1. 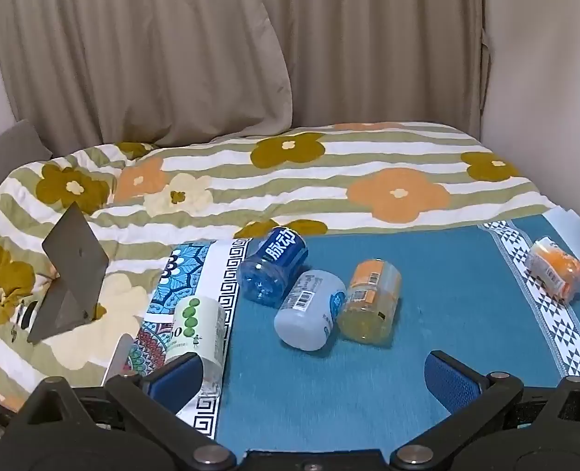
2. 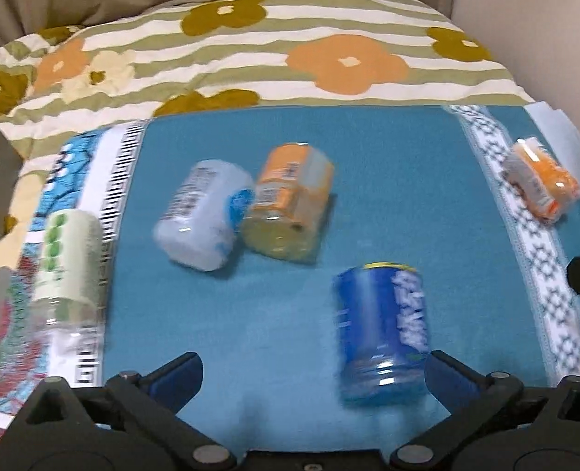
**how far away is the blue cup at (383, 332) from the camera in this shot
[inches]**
7.8

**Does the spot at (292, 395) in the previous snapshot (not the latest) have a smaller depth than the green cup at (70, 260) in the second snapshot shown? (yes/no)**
no

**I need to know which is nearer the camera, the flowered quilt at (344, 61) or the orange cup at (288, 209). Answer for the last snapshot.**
orange cup

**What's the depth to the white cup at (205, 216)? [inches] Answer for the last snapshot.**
9.9

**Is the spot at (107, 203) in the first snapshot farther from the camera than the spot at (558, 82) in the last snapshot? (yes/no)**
yes

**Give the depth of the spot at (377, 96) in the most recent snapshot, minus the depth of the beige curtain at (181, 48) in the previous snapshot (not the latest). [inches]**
-22.0

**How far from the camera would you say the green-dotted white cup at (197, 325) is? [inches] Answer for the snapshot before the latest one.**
13.7

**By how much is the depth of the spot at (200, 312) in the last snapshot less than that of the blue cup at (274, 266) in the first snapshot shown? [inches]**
5.6

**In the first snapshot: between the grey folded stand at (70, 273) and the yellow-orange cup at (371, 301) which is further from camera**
grey folded stand

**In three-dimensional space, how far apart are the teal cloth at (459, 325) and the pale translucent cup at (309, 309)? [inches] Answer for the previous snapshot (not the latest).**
7.4

